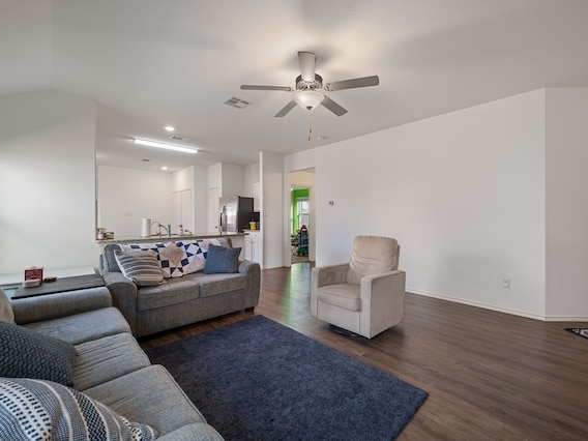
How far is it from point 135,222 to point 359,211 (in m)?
7.16

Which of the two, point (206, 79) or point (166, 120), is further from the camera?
point (166, 120)

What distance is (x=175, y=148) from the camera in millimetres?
5844

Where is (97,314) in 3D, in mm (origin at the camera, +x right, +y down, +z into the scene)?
(-1534, 733, 2088)

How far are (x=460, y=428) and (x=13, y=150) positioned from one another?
486 centimetres

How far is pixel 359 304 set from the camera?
8.34 ft

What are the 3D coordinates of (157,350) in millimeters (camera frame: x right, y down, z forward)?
(-1242, 1187, 2427)

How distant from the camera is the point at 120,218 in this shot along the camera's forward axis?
26.7ft

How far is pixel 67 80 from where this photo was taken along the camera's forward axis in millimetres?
2938

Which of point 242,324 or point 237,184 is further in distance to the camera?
point 237,184

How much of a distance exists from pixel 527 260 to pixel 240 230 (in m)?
5.43

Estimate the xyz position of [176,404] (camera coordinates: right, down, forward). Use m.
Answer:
(-0.49, 0.76, 1.10)

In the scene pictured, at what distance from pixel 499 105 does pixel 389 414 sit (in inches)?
147

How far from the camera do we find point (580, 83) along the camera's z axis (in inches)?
113

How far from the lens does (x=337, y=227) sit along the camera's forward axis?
530 centimetres

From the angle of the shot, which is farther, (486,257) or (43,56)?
(486,257)

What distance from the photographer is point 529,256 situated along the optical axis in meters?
3.13

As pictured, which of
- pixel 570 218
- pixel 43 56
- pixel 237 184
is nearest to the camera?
pixel 43 56

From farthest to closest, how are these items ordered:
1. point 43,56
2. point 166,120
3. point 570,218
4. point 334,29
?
point 166,120
point 570,218
point 43,56
point 334,29

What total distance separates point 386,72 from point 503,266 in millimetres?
2778

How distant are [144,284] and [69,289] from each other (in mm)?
578

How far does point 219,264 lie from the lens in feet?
11.1

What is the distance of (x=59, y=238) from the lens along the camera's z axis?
3231mm
